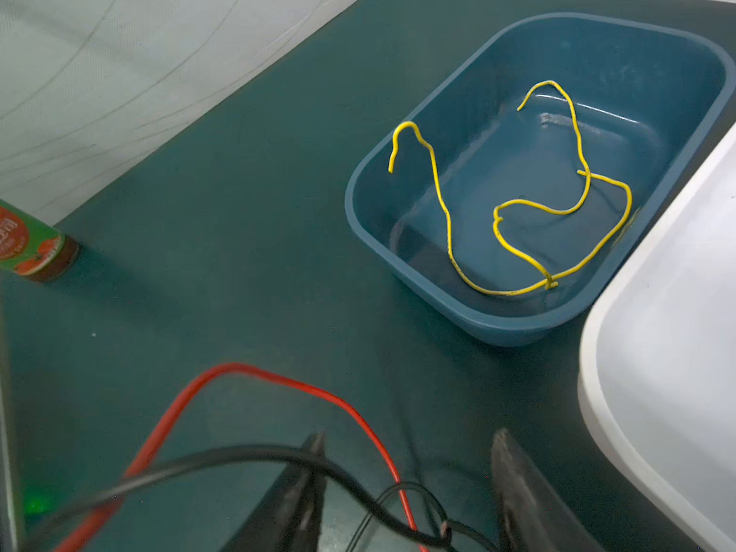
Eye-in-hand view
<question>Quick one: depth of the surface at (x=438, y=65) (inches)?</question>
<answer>14.4in</answer>
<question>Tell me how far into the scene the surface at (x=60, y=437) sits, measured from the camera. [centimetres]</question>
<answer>28.4cm</answer>
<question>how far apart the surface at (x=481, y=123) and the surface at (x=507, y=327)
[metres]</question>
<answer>0.210m</answer>
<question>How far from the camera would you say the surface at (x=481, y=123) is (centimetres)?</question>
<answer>27.8cm</answer>
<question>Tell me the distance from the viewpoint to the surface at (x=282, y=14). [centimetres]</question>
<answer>49.4cm</answer>
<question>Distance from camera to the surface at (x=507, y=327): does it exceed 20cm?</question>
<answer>no</answer>
